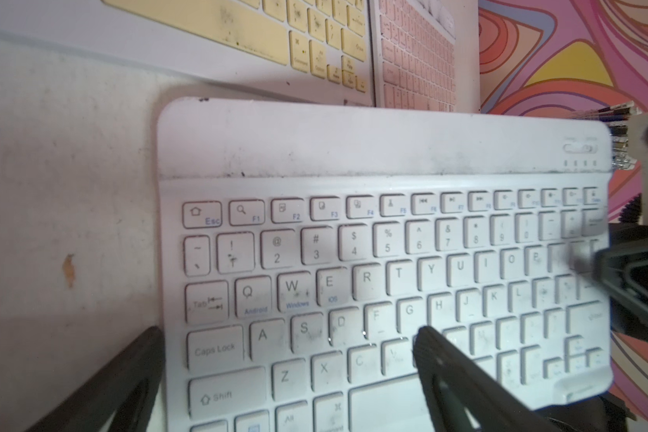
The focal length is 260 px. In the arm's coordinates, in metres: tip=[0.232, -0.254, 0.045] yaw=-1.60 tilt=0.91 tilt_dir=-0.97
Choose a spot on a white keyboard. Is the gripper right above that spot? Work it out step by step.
White keyboard: at (311, 268)
Going straight down, the gripper lands at: (262, 329)
Offset right in the image ≈ 0.019 m
Offset up in the image ≈ 0.021 m
Image right, in the arm's axes = (cos(yaw), sin(yaw)) = (cos(-1.60), sin(-1.60)) = (-0.029, -1.000)
Image up, in the arm's axes = (-sin(yaw), cos(yaw)) = (1.000, -0.029)
Move = offset right · image right + offset up · image up = 0.019 · (-0.029, -1.000) + 0.021 · (1.000, -0.029) = (0.020, -0.020) m
Target = tip + move = (0.232, -0.254) + (0.020, -0.020) = (0.252, -0.274) m
Distance to move = √(0.020² + (-0.020)²) = 0.028 m
Lined up (within 0.02 m)? 0.028 ≥ 0.02, so no
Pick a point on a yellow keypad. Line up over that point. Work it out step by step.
Yellow keypad: at (298, 41)
Going straight down, the gripper lands at: (262, 329)
Offset right in the image ≈ 0.039 m
Offset up in the image ≈ 0.131 m
Image right, in the arm's axes = (cos(yaw), sin(yaw)) = (cos(-1.60), sin(-1.60)) = (-0.029, -1.000)
Image up, in the arm's axes = (-sin(yaw), cos(yaw)) = (1.000, -0.029)
Move = offset right · image right + offset up · image up = 0.039 · (-0.029, -1.000) + 0.131 · (1.000, -0.029) = (0.130, -0.043) m
Target = tip + move = (0.232, -0.254) + (0.130, -0.043) = (0.362, -0.297) m
Distance to move = √(0.130² + (-0.043)²) = 0.137 m
Already lined up (within 0.02 m)? 0.137 ≥ 0.02, so no
